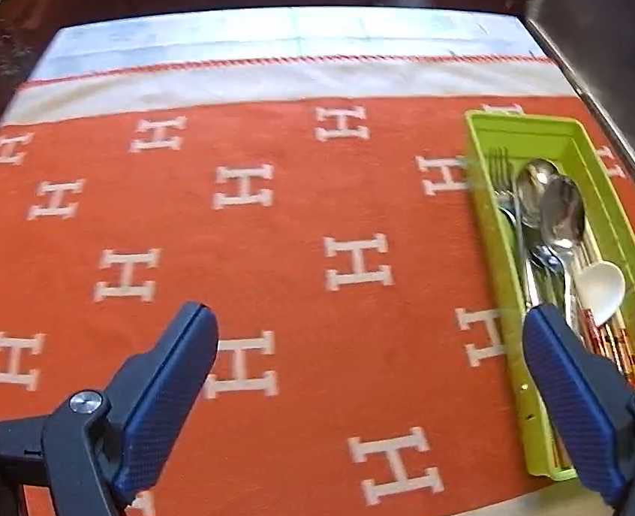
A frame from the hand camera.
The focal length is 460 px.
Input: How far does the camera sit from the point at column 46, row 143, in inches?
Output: Approximately 15.6 in
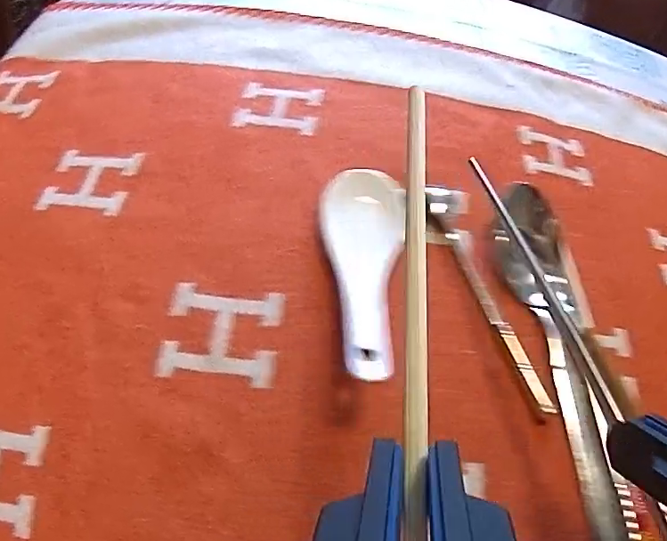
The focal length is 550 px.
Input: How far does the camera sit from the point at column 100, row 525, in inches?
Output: Approximately 6.7 in
